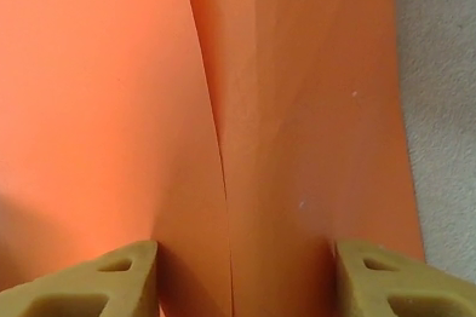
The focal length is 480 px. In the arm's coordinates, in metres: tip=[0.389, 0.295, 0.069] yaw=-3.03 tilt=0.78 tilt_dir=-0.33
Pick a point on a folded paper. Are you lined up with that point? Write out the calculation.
Folded paper: pixel (107, 47)
Going straight down, the gripper lands at: (251, 264)
Gap right in the picture ≈ -0.020 m
Gap up in the picture ≈ 0.043 m
Picture right, in the arm's axes = (cos(yaw), sin(yaw)) = (cos(-3.03), sin(-3.03)) = (-0.994, -0.111)
Picture up, in the arm's axes = (-sin(yaw), cos(yaw)) = (0.111, -0.994)
Move = gap right * picture right + gap up * picture up = -0.020 * (-0.994, -0.111) + 0.043 * (0.111, -0.994) = (0.025, -0.041) m
New position = tip + move = (0.389, 0.295) + (0.025, -0.041) = (0.414, 0.254) m
Distance to move = sqrt(0.025^2 + (-0.041)^2) = 0.048 m
Lined up (within 0.02 m)? 0.048 >= 0.02, so no
